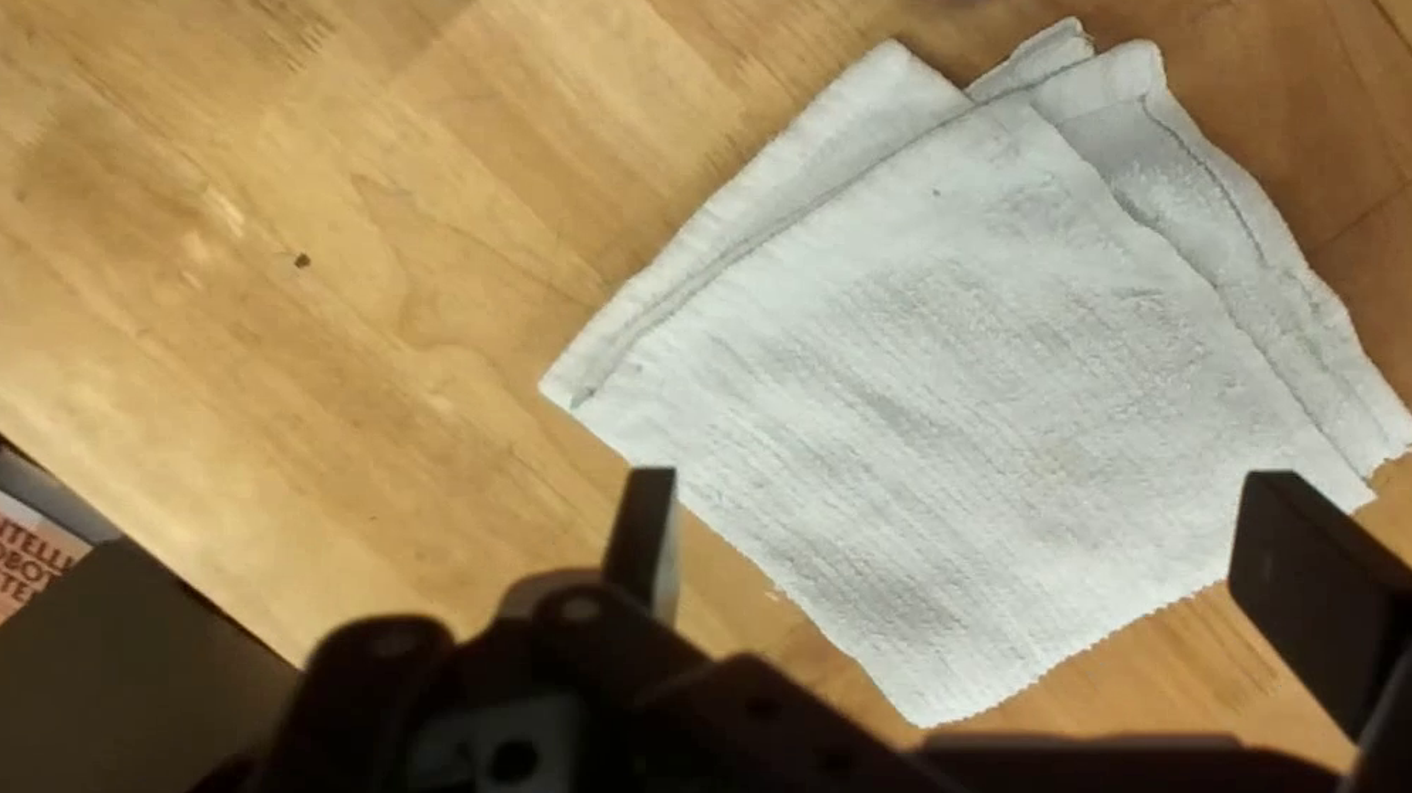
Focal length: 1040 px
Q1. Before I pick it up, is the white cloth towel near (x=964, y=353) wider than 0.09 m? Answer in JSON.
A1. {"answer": true}

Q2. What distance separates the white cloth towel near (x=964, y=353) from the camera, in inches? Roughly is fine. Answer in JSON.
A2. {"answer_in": 14}

